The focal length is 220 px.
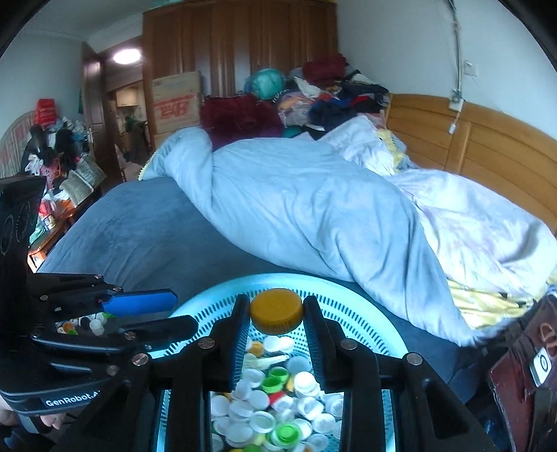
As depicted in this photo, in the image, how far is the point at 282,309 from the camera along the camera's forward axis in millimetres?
109

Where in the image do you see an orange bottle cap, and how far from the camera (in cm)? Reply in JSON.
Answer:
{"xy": [277, 310], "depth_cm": 10.8}

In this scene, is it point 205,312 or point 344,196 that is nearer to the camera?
point 205,312

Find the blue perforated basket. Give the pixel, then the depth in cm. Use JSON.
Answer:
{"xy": [364, 316], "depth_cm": 29.4}

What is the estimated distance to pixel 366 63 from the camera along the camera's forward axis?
4.423 ft

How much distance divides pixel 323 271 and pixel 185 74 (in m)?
1.820

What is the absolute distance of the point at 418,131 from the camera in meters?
1.042

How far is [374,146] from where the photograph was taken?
934mm

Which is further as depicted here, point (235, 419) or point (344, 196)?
point (344, 196)

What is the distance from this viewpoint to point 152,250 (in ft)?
1.981

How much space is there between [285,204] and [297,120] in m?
1.194

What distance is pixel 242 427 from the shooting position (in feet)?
0.629

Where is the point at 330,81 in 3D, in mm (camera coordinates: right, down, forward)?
(421, -1174, 1486)

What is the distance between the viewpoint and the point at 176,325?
0.393 ft

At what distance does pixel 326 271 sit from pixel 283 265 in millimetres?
115

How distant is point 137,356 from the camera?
62mm

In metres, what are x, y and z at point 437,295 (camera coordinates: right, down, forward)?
(0.308, 0.126, 0.329)

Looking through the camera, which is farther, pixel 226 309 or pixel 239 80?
pixel 239 80

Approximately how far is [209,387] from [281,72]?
1.995 meters
